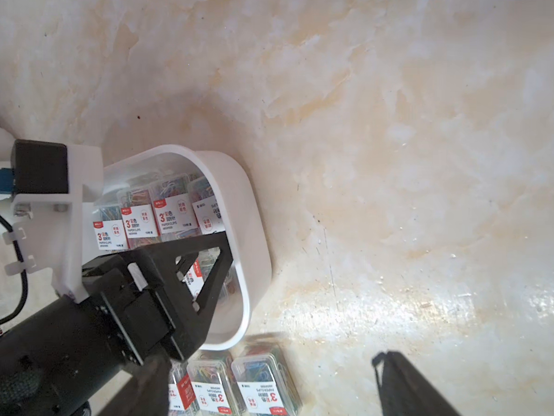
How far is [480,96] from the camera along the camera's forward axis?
0.668ft

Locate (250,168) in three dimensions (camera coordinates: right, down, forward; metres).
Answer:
(-0.024, -0.035, 0.290)

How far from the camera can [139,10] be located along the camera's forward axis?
30.9 cm

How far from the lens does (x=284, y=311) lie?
1.011 feet

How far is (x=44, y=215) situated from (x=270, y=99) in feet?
0.596

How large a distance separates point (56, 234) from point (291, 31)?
0.703 feet

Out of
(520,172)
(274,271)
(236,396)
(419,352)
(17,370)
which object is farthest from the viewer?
(236,396)

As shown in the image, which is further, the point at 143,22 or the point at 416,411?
the point at 143,22

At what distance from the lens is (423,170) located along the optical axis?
227 mm

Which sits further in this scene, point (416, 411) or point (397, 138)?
point (397, 138)

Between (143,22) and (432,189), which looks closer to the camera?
(432,189)

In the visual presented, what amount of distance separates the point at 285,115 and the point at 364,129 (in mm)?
67

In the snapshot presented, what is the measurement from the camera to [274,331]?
0.319 meters

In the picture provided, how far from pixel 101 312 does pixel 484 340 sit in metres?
0.262

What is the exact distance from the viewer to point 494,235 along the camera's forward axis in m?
0.217

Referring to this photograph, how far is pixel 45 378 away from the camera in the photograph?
0.530 ft

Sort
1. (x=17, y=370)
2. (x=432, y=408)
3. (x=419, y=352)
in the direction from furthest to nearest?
(x=419, y=352)
(x=17, y=370)
(x=432, y=408)

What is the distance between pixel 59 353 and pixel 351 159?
222mm

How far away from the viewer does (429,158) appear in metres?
0.224

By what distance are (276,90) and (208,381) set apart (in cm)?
29.3

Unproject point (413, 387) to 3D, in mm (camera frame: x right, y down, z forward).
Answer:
(34, 41, 79)

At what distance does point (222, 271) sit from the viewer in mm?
233

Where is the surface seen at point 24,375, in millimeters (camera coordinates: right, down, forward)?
(-128, 78, 156)
